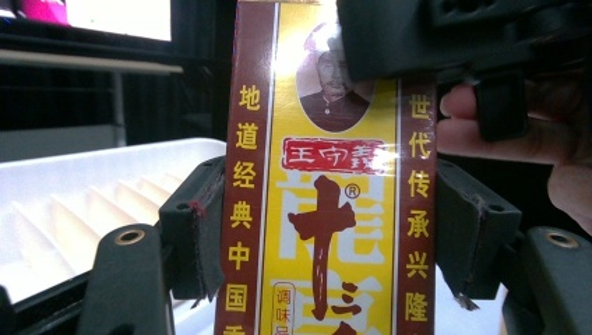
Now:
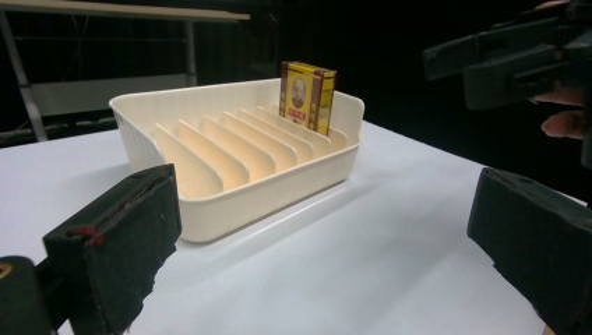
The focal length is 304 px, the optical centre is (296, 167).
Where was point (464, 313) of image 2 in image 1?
out of view
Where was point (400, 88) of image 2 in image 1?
hidden
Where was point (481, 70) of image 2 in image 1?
moved
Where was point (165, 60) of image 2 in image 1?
[89, 111]
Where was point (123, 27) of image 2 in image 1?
[38, 76]
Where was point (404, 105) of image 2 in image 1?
hidden
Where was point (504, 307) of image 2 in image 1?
out of view
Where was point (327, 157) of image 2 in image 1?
hidden
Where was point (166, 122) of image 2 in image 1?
[35, 198]
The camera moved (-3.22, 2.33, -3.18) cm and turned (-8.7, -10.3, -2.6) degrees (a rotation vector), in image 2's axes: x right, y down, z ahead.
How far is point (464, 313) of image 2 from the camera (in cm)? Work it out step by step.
Match in image 1: out of view, so can't triangulate
Depth ≈ 21.6 cm
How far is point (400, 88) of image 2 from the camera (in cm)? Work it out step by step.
Match in image 1: hidden, so can't triangulate
Depth ≈ 75.3 cm
